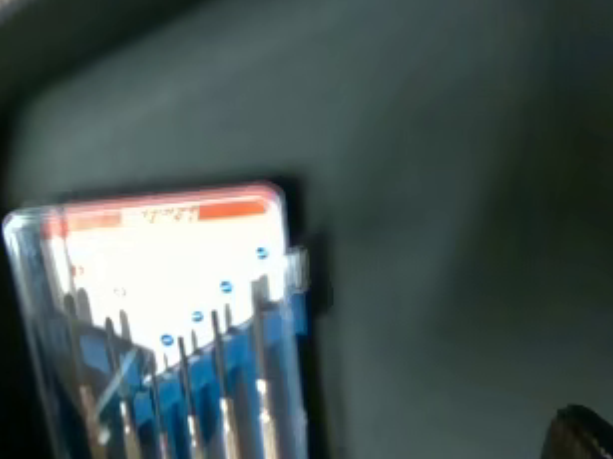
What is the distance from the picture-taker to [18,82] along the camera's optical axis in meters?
0.152

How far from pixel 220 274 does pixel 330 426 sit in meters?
0.055

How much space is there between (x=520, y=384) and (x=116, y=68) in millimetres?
134

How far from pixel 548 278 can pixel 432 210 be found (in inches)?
1.32

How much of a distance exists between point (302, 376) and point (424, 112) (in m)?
0.076

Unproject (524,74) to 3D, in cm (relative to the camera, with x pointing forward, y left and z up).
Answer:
(16.1, -4.9, 3.6)

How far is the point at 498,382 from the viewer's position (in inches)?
7.16

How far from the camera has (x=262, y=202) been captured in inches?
6.48

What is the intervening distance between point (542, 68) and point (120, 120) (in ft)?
0.335

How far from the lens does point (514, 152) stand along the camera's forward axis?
0.166 metres

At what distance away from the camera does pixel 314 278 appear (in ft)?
0.575

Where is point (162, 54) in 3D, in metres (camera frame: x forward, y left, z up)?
(0.159, 0.036, 0.044)

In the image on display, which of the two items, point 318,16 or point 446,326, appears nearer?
point 318,16

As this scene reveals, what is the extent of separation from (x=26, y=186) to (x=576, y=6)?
5.59 inches

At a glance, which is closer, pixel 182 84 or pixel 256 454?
pixel 182 84

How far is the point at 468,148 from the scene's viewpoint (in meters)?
0.166

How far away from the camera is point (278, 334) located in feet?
0.567

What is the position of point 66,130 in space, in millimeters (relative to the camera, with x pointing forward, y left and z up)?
(165, 64, 26)

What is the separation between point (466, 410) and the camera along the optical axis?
184 mm

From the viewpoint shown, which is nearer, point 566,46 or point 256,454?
point 566,46

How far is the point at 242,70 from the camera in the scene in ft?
0.528
